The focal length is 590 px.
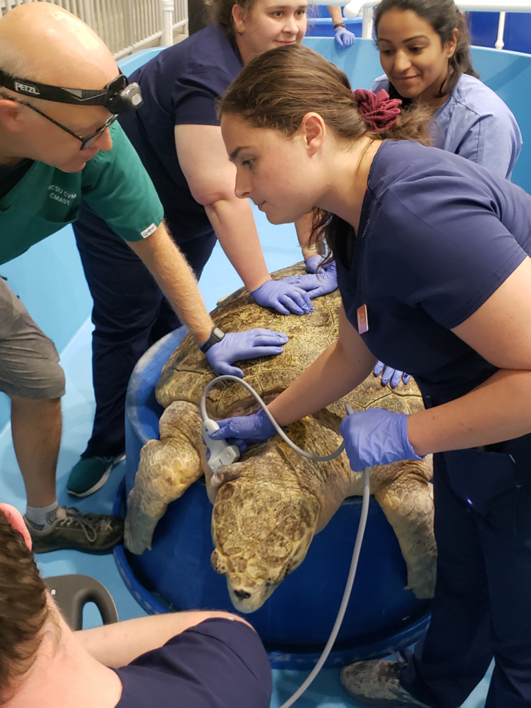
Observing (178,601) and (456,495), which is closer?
(456,495)

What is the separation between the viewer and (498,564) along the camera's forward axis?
107 cm

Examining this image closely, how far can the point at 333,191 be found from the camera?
0.96 meters

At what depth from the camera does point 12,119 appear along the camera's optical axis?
116 cm

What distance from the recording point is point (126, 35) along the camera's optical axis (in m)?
4.69

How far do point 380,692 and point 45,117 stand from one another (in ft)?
4.84

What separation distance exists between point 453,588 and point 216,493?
57 centimetres

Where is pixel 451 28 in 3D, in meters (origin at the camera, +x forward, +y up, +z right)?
(1.65, 0.90, 0.52)

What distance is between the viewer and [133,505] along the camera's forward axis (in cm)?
158

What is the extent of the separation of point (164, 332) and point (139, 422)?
0.73 metres

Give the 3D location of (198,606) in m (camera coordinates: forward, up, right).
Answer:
(1.54, -0.65, -0.17)

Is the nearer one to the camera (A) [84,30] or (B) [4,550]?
(B) [4,550]

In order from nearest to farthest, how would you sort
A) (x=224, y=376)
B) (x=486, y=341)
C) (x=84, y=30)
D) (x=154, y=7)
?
(x=486, y=341) → (x=84, y=30) → (x=224, y=376) → (x=154, y=7)

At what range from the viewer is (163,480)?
1.47 metres

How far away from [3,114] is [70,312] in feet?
5.62

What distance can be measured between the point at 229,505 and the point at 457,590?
520 millimetres

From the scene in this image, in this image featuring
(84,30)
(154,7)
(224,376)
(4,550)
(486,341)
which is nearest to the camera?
(4,550)

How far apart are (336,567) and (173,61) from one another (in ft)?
4.66

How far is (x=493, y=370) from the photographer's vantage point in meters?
0.96

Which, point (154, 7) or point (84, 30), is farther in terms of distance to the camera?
point (154, 7)

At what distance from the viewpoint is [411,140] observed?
0.94 m

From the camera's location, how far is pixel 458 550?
1209mm

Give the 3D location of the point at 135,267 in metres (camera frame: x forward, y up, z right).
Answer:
(1.88, 0.27, -0.41)
